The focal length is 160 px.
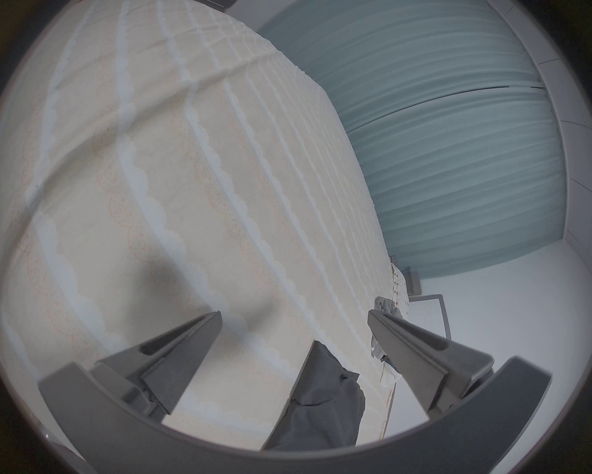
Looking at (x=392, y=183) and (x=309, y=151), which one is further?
(x=392, y=183)

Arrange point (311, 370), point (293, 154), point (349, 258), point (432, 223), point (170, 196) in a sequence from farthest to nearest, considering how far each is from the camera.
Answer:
point (432, 223), point (349, 258), point (293, 154), point (311, 370), point (170, 196)

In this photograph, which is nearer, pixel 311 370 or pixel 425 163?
pixel 311 370

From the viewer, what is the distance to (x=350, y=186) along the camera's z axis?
0.592 m

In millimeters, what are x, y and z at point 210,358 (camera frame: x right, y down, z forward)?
(-69, 98, 102)

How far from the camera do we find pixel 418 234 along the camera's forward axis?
1314mm

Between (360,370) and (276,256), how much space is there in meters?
0.422

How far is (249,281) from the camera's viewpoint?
153mm

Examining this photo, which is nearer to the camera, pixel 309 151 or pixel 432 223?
pixel 309 151

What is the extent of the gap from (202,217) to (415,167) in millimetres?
1538

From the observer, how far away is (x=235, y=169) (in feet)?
0.538

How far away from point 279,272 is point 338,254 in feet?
0.622

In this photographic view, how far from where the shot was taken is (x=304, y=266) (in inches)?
9.10

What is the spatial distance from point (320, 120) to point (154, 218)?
1.986 feet

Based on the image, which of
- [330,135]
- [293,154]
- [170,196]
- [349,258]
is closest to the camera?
[170,196]

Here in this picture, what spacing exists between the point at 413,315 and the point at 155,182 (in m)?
1.754

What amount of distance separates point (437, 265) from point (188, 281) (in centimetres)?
206.8

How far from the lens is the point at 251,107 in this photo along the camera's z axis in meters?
0.203

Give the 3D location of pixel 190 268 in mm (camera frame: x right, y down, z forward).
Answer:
(-82, 24, 111)

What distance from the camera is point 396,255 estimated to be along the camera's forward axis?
154.2 centimetres

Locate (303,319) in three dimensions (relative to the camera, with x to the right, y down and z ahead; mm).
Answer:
(11, 112, 205)

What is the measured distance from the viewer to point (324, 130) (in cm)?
49.9

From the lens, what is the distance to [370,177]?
1.284m
